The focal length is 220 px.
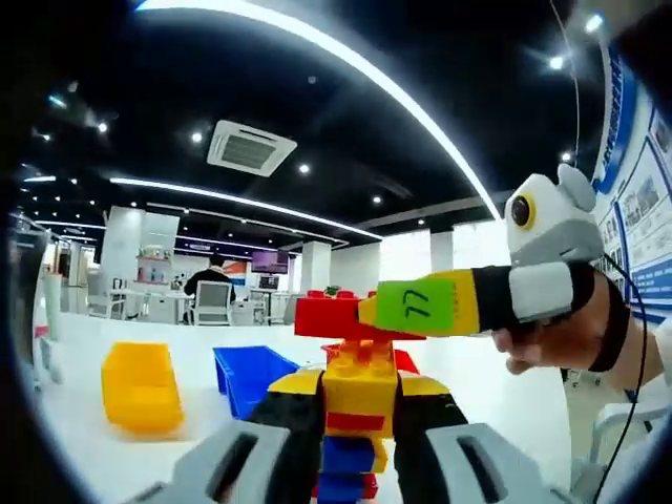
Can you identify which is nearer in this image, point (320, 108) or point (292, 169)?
point (320, 108)

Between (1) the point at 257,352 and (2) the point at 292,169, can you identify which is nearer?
(1) the point at 257,352

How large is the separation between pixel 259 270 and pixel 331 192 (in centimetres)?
189.8

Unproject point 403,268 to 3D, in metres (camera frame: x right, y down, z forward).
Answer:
(1.297, -0.081, 5.418)

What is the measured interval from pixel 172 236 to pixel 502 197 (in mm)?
5879

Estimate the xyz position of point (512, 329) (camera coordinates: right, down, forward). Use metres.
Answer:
(0.108, 0.038, 0.115)

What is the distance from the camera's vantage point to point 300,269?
591.0 cm

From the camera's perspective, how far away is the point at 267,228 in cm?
547.0

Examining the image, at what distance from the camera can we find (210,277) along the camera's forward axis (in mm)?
2257

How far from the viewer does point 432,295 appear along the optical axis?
77mm

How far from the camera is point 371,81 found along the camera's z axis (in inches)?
58.45

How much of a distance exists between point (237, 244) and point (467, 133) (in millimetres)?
5836

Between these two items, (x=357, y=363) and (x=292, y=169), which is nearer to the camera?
(x=357, y=363)

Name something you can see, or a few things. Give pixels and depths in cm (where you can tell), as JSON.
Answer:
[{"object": "white table", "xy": [74, 420]}, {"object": "red block", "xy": [328, 317], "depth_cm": 10.5}]

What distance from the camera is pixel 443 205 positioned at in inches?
163.15

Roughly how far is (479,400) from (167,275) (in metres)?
4.06

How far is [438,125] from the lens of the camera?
1734mm

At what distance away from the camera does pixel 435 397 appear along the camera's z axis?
0.242ft
